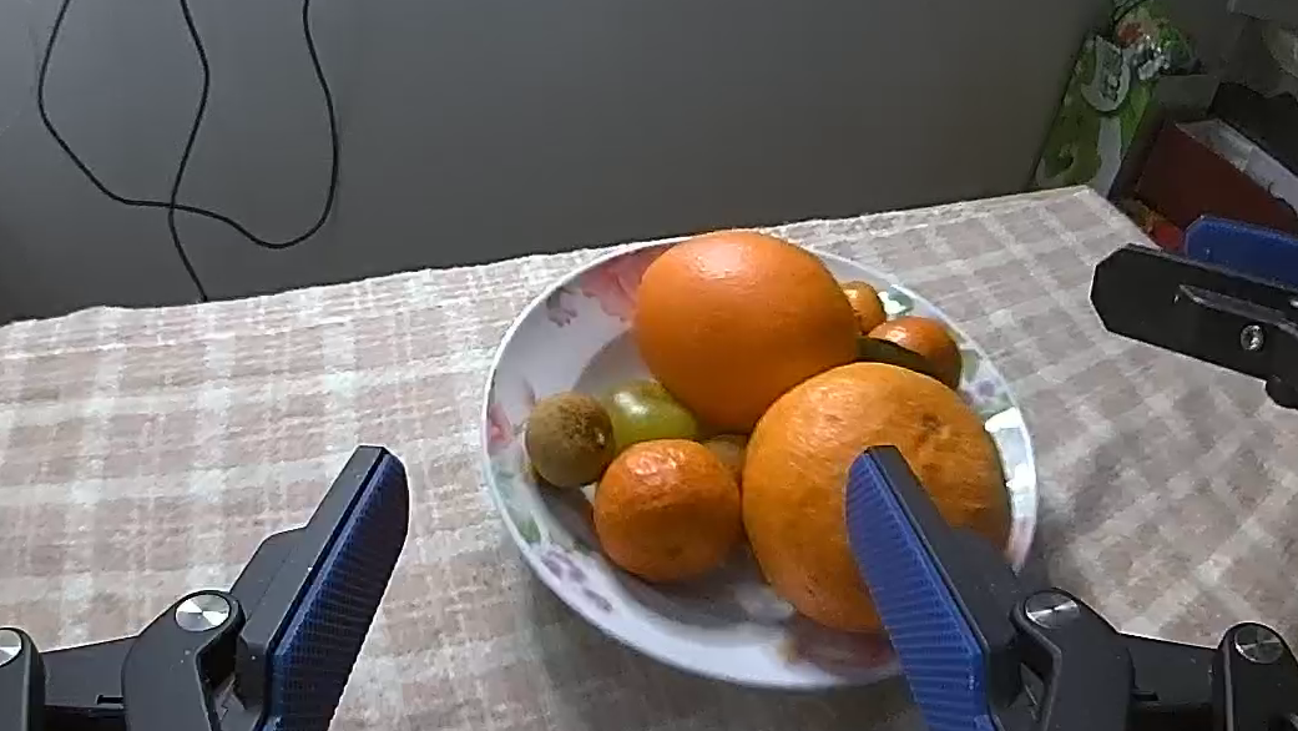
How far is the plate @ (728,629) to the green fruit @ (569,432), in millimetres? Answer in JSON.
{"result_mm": 69}
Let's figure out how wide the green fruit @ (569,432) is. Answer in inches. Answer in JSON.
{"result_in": 1.0}
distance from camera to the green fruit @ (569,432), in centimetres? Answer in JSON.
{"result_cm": 20.4}
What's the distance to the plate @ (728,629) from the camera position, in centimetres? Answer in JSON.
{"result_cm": 18.3}
